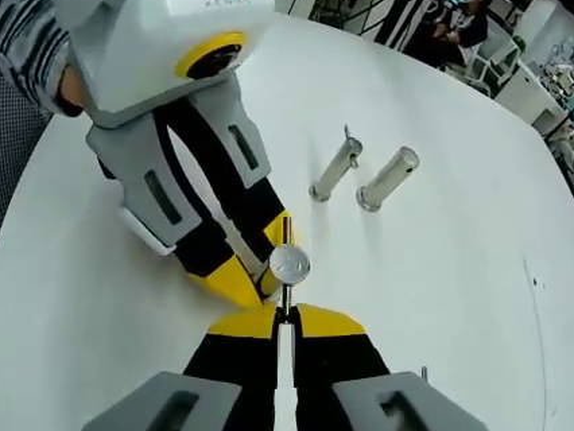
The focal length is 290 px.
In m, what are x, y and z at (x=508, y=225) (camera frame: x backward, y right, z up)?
(-0.319, 0.318, -0.026)

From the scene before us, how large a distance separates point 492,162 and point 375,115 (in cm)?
25.5

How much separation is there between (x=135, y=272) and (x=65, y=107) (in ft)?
0.352

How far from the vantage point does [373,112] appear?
1.063ft

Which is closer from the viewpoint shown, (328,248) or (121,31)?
(121,31)

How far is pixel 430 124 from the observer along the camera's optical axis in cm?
36.2

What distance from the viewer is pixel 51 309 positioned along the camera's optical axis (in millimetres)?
127

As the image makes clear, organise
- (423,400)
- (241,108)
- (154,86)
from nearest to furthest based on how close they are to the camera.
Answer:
(423,400)
(154,86)
(241,108)

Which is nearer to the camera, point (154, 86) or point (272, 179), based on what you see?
point (154, 86)

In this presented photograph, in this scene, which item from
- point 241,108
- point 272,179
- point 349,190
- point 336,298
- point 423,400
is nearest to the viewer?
point 423,400

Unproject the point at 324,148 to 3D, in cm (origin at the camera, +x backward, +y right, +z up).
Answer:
(-26.4, 3.6, 6.3)

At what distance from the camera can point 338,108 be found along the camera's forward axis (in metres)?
0.304

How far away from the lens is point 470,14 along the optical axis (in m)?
1.378

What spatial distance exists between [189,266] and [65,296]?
0.097m

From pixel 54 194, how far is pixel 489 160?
56.5cm

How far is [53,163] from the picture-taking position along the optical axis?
0.167 m

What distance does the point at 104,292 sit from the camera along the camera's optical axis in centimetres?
14.6

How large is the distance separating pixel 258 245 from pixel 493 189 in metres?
0.379

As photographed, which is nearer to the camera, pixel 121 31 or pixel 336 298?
pixel 121 31

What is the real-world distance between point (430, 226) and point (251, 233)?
192 millimetres

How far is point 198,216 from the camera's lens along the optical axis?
0.128 meters

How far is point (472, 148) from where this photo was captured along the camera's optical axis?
37.8cm

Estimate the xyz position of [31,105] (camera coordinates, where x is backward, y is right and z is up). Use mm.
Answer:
(-172, -241, 95)
